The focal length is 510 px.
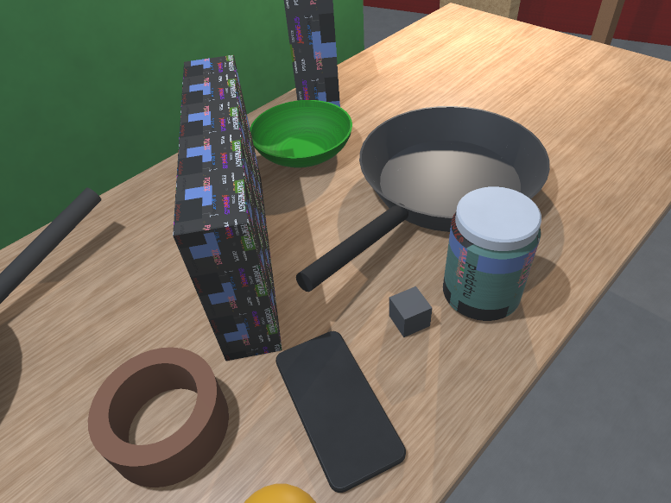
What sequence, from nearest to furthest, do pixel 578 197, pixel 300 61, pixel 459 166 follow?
pixel 578 197, pixel 459 166, pixel 300 61

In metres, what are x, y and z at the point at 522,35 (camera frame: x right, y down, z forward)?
(0.360, -0.414, 0.974)

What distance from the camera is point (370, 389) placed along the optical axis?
1.571 ft

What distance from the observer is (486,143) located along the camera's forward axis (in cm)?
72.9

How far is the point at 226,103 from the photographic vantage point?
0.516 meters

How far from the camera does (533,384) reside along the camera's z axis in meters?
0.494

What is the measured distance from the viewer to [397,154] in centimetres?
73.5

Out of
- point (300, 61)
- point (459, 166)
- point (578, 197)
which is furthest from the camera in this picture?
point (300, 61)

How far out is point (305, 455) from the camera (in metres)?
0.448

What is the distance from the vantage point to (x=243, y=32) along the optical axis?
108.1 cm

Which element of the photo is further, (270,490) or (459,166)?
(459,166)

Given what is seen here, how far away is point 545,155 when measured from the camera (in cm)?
64.4

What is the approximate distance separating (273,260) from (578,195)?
0.399 m

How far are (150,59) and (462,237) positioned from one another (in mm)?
763

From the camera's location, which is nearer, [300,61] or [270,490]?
[270,490]

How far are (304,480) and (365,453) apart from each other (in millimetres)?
57

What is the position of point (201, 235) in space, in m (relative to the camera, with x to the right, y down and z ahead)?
(-0.103, -0.013, 0.393)

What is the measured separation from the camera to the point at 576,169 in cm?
69.1

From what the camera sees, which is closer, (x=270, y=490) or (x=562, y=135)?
(x=270, y=490)

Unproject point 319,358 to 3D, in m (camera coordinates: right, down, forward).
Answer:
(-0.015, 0.106, 0.505)

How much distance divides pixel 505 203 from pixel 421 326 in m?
0.150

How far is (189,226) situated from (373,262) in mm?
261

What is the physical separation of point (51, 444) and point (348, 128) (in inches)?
20.75
